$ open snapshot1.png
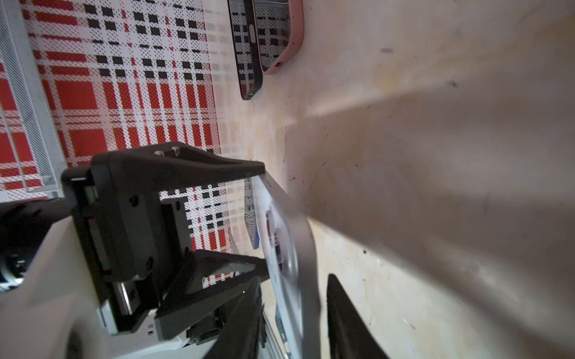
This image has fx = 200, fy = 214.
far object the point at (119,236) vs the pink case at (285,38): the pink case at (285,38)
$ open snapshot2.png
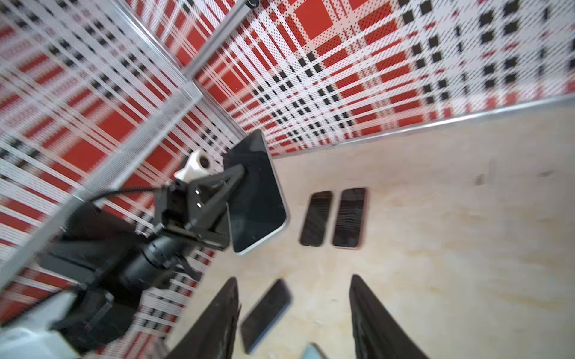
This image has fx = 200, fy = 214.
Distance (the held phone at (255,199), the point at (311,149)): 590 mm
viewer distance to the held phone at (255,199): 230 mm
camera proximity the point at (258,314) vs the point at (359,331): the point at (359,331)
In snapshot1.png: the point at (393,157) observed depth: 96 mm
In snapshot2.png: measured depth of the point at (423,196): 412 mm
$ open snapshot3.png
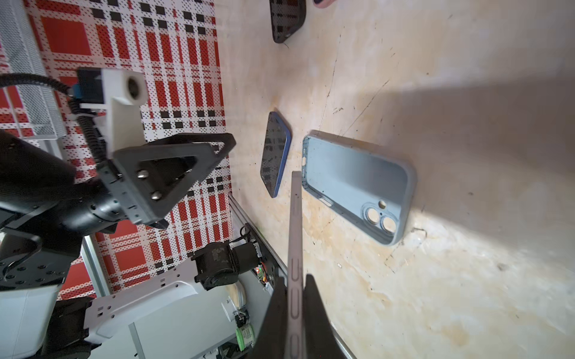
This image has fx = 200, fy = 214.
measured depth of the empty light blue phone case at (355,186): 216 mm
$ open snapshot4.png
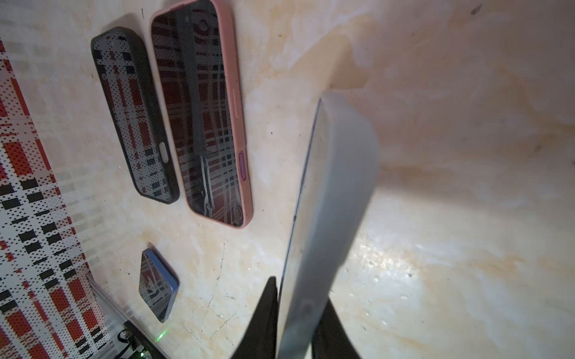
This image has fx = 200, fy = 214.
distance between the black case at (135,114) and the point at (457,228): 260 mm
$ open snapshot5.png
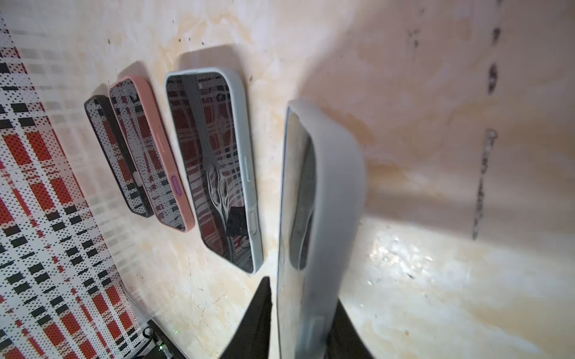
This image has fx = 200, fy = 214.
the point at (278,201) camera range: 138 mm
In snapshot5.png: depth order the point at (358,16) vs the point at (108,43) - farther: the point at (108,43)
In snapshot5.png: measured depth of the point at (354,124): 94 mm
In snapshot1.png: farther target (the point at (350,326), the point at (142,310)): the point at (142,310)
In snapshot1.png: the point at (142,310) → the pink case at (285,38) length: 209 mm
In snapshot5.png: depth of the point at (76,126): 357 mm
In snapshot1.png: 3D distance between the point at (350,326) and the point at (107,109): 758 mm
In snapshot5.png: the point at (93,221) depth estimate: 608 mm
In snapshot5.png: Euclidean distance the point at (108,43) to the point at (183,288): 313 mm
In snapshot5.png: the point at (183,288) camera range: 318 mm
